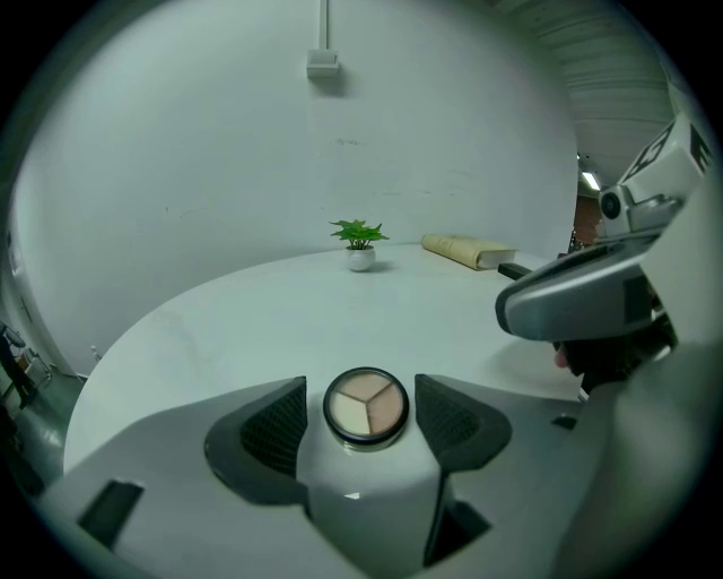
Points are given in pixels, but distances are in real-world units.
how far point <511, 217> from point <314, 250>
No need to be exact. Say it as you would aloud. Ninety-two centimetres
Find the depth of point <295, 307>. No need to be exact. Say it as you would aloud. Twenty-three centimetres
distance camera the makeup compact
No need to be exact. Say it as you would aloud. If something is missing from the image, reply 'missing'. Eight centimetres
